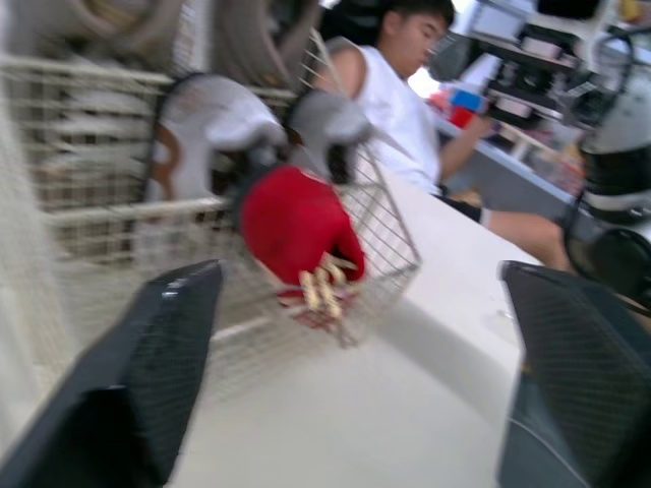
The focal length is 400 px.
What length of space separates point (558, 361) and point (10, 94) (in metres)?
0.267

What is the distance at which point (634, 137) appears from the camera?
284 mm

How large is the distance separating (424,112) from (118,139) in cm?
104.9

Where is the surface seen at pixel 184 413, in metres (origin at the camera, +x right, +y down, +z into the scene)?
(-0.027, 0.032, 0.074)

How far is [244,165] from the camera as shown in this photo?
246 millimetres

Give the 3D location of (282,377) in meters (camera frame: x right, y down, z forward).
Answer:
(-0.038, 0.109, 0.327)

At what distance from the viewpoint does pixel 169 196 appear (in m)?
0.228

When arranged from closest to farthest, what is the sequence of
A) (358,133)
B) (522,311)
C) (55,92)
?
1. (522,311)
2. (55,92)
3. (358,133)

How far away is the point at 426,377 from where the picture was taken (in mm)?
393

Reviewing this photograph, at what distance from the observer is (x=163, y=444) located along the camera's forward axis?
0.067 meters

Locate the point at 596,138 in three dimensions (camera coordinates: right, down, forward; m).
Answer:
(0.199, -0.079, 0.295)

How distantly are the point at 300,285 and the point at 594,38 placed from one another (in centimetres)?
25.6

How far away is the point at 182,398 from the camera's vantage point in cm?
7.3

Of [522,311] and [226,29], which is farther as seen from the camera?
[226,29]

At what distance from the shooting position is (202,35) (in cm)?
26.9

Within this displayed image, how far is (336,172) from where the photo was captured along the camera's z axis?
30.1 centimetres

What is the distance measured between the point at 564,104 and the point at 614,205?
101 mm

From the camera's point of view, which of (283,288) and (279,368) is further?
(279,368)

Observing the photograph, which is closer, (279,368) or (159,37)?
(159,37)

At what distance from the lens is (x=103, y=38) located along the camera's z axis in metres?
0.204

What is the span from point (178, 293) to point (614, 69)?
324 millimetres

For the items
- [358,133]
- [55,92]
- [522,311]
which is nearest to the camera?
[522,311]

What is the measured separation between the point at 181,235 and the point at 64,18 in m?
0.123
